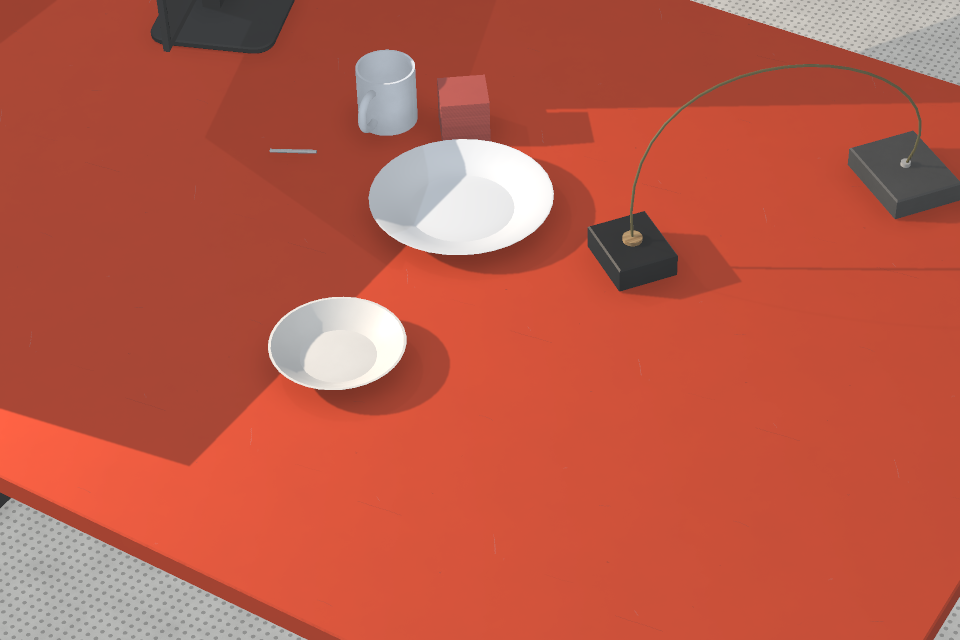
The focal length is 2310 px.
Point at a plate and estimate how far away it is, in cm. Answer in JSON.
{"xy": [461, 197], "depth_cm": 281.3}
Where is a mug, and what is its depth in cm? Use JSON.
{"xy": [386, 92], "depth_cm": 287.1}
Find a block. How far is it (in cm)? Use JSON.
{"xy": [464, 108], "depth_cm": 286.3}
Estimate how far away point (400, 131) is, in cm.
291.6
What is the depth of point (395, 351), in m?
2.588
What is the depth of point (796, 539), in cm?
238.8
